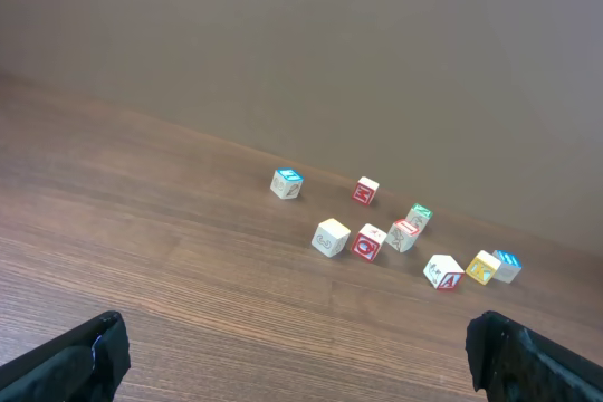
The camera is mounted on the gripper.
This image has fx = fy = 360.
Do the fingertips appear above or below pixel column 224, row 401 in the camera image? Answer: Above.
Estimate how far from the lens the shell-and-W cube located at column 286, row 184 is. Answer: Around 19.5 in.
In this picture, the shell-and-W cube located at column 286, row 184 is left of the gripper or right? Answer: Left.
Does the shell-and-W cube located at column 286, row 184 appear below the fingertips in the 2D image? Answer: No.
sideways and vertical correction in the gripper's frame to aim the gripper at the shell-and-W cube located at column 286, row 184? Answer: Left 1.1 in, then down 4.9 in.
